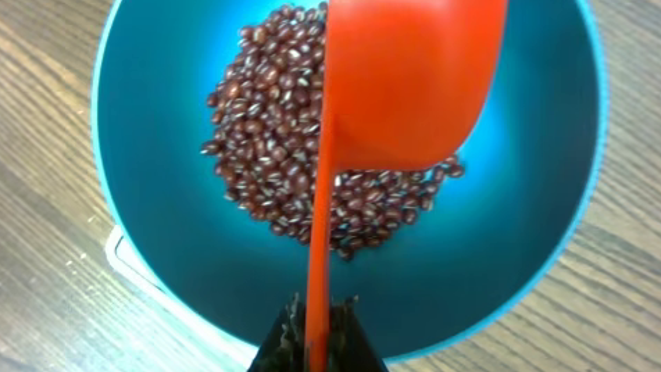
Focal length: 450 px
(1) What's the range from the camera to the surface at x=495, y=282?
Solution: It's 15.2 cm away.
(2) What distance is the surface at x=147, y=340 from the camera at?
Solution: Close to 27.0 cm.
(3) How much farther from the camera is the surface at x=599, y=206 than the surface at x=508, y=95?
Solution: Approximately 5.2 cm.
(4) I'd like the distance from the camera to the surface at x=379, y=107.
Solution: About 9.2 cm from the camera.
